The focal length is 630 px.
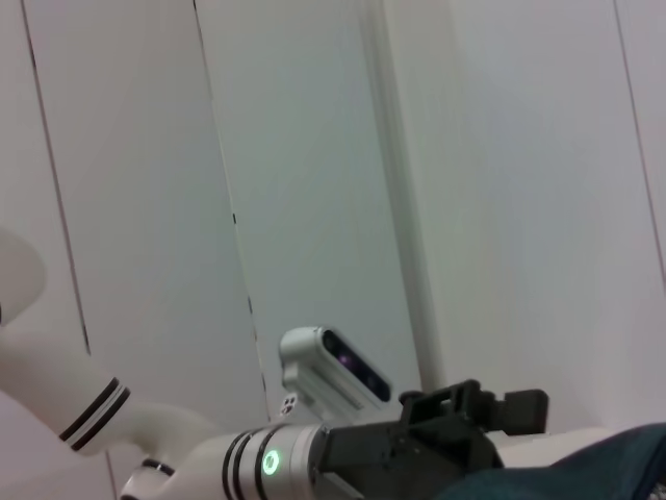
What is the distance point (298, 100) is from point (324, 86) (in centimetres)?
6.3

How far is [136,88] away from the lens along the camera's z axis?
55.41 inches

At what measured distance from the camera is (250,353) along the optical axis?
1442mm

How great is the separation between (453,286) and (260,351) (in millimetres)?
495

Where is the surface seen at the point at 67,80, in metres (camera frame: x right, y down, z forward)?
(-0.607, -0.383, 1.417)

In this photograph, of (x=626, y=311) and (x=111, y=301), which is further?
(x=111, y=301)

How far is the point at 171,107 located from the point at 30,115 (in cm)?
32.8

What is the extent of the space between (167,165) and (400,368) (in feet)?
2.265

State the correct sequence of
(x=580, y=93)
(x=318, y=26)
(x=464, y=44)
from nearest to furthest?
(x=580, y=93), (x=464, y=44), (x=318, y=26)

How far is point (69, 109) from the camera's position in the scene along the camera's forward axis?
142.3cm

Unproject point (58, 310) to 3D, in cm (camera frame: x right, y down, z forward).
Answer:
(-64.5, 13.4, 146.0)

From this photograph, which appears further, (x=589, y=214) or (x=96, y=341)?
(x=96, y=341)

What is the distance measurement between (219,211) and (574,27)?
91.7cm

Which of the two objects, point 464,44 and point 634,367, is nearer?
point 634,367

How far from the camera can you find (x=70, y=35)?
1413 millimetres

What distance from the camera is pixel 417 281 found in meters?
1.367

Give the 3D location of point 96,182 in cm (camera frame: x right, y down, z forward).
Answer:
(-55.1, -15.8, 143.5)

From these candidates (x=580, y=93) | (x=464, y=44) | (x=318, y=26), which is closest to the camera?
(x=580, y=93)

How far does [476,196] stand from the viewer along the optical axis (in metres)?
0.998

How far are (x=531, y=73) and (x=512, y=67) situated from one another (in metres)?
0.048

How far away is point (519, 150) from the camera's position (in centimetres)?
84.1

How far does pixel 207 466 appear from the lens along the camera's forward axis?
0.401 m

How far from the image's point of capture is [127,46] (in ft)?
4.609
